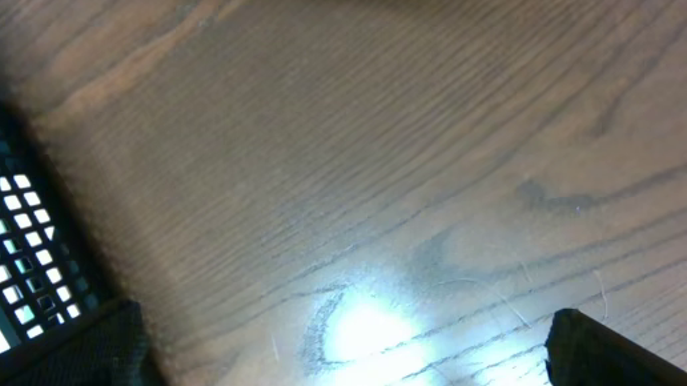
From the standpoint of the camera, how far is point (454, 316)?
269mm

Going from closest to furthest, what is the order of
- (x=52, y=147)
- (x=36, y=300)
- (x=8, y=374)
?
(x=8, y=374) < (x=36, y=300) < (x=52, y=147)

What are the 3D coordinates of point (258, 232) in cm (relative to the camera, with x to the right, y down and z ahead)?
(-5.4, 2.5, 27.6)

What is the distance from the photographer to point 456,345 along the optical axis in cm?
27.2

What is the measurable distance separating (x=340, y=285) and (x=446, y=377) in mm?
89

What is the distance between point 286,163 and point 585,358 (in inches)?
8.13

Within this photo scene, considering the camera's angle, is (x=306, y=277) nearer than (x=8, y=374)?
No

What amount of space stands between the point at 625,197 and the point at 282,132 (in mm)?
203

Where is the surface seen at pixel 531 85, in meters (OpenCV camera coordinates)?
(0.107, -0.061, 0.242)

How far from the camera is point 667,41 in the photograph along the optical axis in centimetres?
23.0

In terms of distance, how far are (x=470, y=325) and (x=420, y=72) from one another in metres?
0.157

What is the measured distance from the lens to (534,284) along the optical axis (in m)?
0.260

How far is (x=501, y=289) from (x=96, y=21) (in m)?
0.301

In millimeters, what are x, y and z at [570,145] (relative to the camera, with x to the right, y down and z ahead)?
(129, -27, 245)

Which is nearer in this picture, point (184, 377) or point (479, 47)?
point (479, 47)

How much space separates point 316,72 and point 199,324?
18.3cm

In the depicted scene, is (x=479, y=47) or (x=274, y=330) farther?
(x=274, y=330)

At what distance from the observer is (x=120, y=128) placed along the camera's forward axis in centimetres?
27.6

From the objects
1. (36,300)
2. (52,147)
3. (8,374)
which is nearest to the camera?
(8,374)

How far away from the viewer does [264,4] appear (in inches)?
9.93

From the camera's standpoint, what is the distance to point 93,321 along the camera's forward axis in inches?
3.28

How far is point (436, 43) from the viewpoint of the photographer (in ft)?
0.801

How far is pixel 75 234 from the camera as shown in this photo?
0.930 feet
